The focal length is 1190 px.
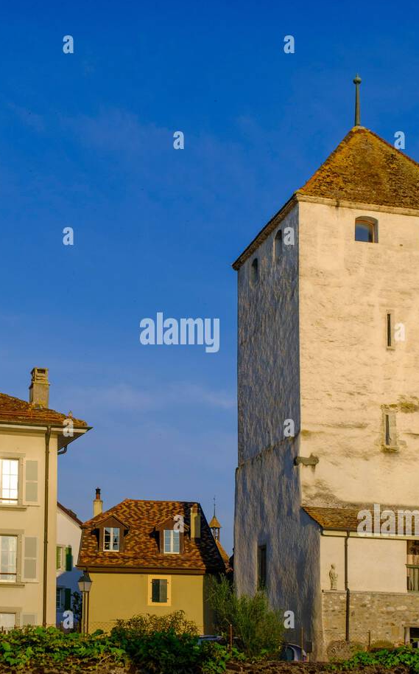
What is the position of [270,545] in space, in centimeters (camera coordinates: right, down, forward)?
(217, 738, 4208)

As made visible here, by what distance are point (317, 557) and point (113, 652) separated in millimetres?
27129

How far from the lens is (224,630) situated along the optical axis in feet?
129

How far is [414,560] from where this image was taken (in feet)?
125

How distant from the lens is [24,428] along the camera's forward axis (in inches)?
1467

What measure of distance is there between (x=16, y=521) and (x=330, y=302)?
1318 centimetres

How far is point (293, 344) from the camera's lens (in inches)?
1633

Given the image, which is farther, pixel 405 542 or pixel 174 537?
pixel 174 537

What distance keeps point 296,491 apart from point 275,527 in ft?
8.36

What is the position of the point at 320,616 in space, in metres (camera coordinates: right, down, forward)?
(3.41, 8.54, 36.36)

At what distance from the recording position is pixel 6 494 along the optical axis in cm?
3696

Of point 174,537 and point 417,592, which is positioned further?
point 174,537

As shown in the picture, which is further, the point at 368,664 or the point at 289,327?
the point at 289,327

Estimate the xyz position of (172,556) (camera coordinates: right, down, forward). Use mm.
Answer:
(-1590, 9475, 51221)

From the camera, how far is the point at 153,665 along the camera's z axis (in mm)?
10622

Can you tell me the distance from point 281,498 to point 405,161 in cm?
1424

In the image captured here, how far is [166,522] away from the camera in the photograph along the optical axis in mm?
52433

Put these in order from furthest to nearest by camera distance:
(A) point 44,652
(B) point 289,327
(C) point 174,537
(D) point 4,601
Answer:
(C) point 174,537 → (B) point 289,327 → (D) point 4,601 → (A) point 44,652

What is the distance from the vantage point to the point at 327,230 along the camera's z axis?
4185 centimetres

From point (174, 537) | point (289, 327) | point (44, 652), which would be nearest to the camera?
point (44, 652)

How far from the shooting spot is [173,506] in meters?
55.2

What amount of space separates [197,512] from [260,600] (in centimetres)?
1493

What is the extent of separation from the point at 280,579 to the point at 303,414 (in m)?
5.70
